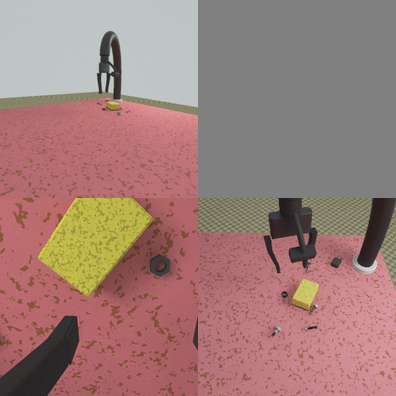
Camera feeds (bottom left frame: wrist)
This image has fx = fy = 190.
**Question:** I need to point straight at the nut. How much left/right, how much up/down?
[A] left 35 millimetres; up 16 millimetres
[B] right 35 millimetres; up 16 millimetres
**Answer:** B

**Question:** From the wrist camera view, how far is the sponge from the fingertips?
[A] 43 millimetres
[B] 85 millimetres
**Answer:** B

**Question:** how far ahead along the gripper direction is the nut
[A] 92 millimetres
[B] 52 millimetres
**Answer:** A

